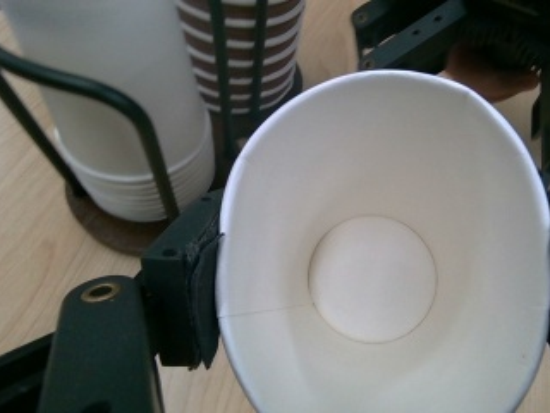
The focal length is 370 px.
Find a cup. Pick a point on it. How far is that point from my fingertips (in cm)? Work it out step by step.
Where the fingertips would meet: at (361, 231), depth ~ 11.4 cm
Cup: at (370, 258), depth ~ 11.1 cm
Forward = object depth - fingertip depth = 11.1 - 11.4 = -0.3 cm
Right of the fingertips ~ 0.2 cm
Down from the fingertips ~ 0.8 cm
Total distance = sqrt(forward**2 + right**2 + down**2) = sqrt((-0.3)**2 + 0.2**2 + 0.8**2) = 0.9 cm
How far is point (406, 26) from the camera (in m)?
0.17
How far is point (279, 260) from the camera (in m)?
0.09
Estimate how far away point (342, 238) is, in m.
0.11
